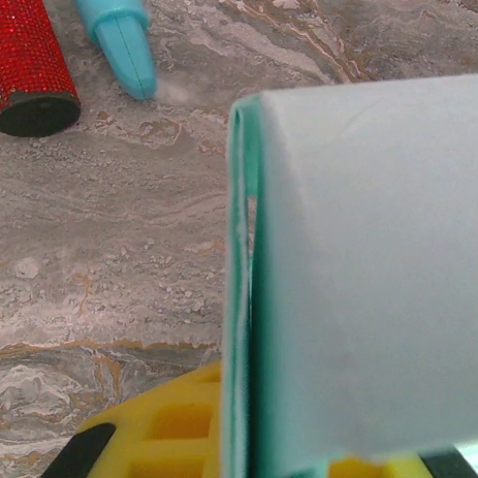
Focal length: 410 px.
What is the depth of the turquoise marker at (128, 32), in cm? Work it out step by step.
Physical size ≈ 2.8 cm
Edge pixels: (96, 45), (148, 25)
Apparent size = √((148 - 96)² + (45 - 25)²) = 56 px
Distance = focal length · physical size / apparent size = 410 · 2.8 / 56 = 20.5 cm
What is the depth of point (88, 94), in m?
0.21
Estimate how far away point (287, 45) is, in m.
0.24
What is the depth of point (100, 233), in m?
0.20
